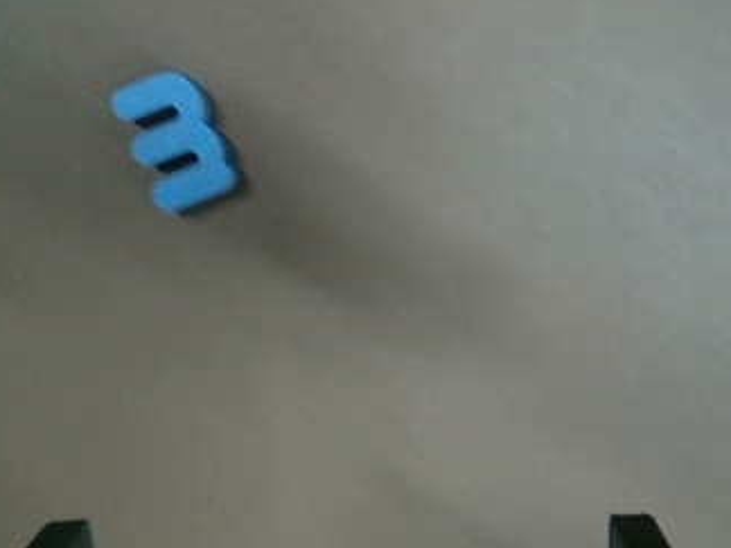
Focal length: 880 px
Who's closer to the camera, the surface at [238, 517] or the surface at [612, 46]?
surface at [612, 46]
Could you estimate how far the surface at [238, 458] is from the camera? Measure in millimeters. Roughly is fine. Digits only.
274
What's the spatial distance between the surface at [136, 226] and the surface at [136, 23]? Measure in millimeters. Roughly is fine. Digits only.
58
Can you estimate how far the surface at [612, 46] is from the surface at [238, 458]? Measure in millimeters. Roughly is fine. Digits only.
166
How far from the surface at [445, 319] is the surface at [238, 517]? Measure in millimeters. Roughly is fine. Digits only.
91
